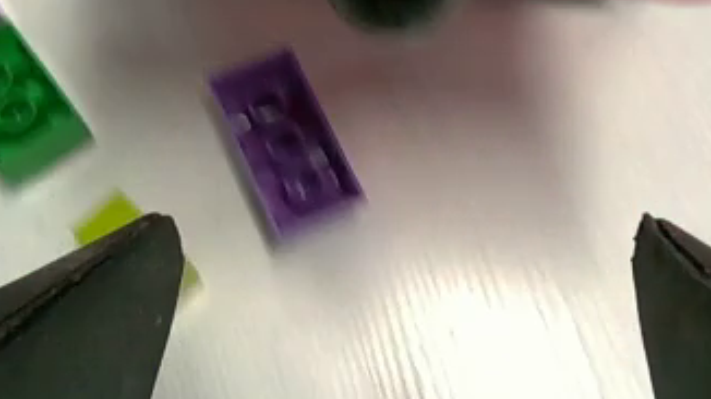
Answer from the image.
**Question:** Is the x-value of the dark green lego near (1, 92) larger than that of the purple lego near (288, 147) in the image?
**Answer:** no

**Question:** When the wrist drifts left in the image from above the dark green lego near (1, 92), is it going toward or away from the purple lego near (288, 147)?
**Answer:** away from

